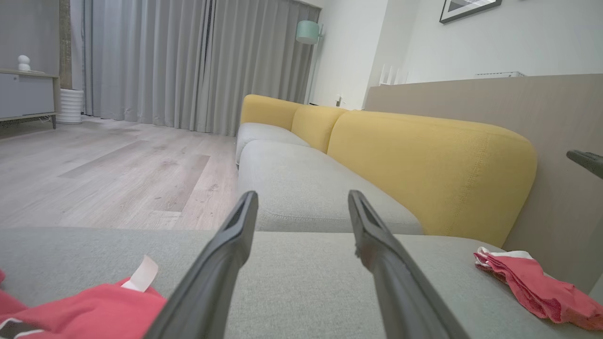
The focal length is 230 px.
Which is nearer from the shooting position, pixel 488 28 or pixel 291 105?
pixel 488 28

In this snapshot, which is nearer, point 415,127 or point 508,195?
point 508,195

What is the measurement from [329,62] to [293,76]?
0.886 metres

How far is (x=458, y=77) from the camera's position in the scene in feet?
4.601

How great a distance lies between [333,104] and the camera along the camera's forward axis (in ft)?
8.217

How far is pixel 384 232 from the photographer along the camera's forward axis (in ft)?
0.269

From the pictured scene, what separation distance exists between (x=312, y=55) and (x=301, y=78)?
1.199 feet

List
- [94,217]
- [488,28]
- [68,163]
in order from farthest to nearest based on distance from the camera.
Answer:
[68,163]
[488,28]
[94,217]

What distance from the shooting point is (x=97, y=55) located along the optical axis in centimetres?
281.9

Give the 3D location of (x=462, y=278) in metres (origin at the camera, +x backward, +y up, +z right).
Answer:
(-0.376, -0.185, 0.274)

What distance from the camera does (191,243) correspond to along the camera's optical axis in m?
0.342

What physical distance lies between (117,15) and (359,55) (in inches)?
117.51

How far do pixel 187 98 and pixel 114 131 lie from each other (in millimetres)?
1076

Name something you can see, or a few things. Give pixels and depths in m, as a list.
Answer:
- yellow backrest [423,160]: 0.839 m

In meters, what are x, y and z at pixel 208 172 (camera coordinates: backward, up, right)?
(-1.771, -0.021, -0.707)

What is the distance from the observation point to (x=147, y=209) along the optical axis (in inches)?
42.77

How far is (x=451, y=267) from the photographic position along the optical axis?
0.404 metres

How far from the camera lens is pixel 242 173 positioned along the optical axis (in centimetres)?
107.5
